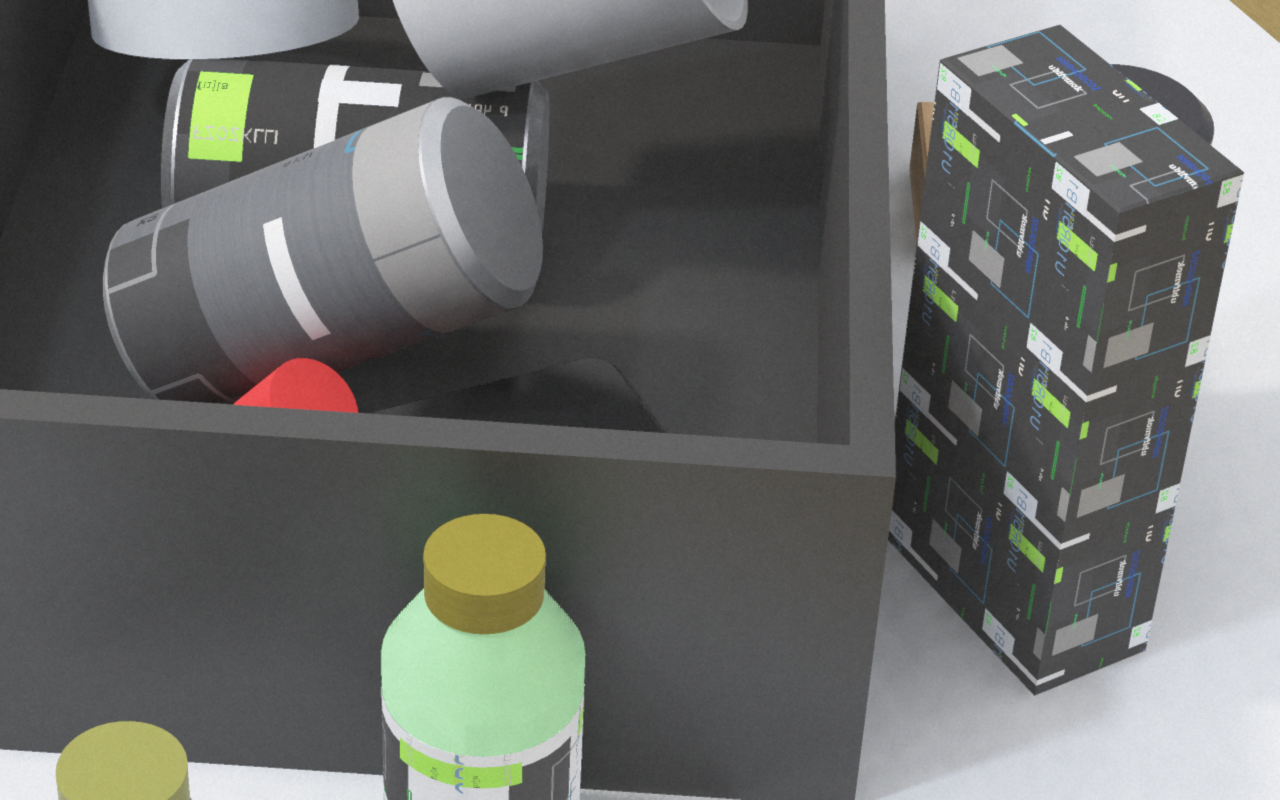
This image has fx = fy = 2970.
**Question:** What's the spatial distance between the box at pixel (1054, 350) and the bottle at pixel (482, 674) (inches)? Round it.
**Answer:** ~7 in

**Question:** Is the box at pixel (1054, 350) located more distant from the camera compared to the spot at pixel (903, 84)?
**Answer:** No.

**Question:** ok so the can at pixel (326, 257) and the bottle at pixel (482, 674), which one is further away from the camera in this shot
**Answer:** My answer is the can.

